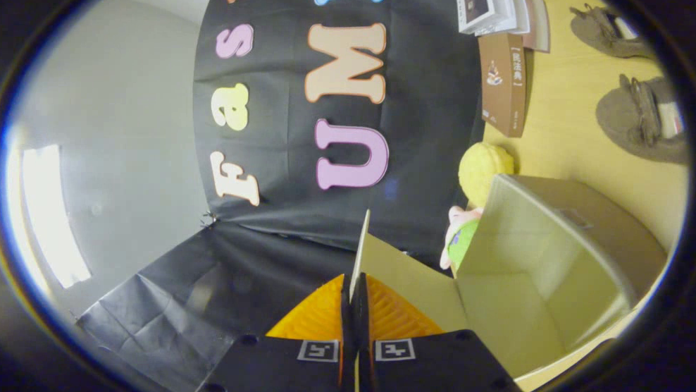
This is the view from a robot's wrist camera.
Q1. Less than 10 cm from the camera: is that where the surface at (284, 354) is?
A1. Yes.

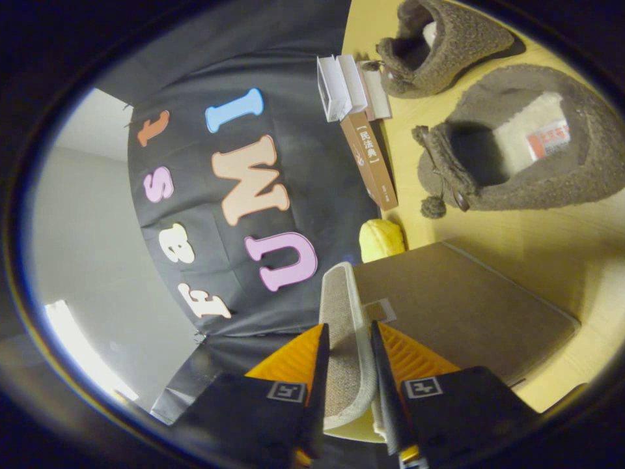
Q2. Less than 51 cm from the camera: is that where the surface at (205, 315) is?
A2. No.

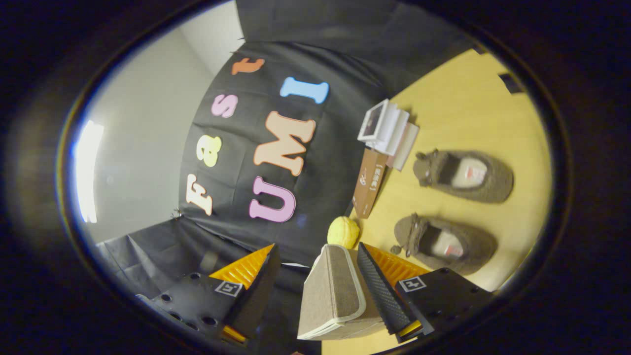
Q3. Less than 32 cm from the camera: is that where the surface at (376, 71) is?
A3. No.

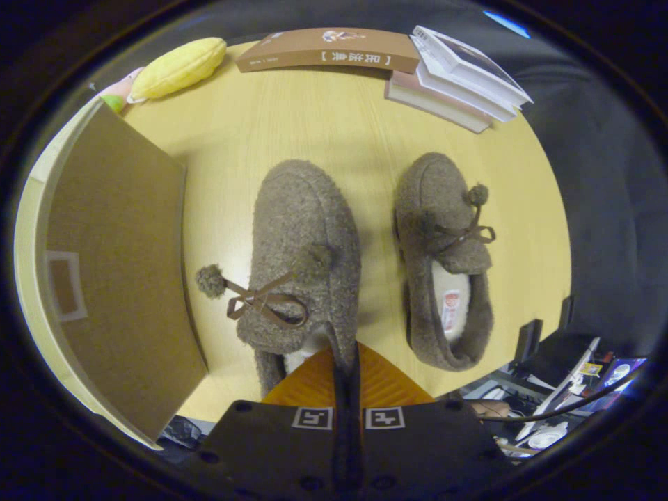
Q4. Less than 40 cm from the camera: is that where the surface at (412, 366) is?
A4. Yes.

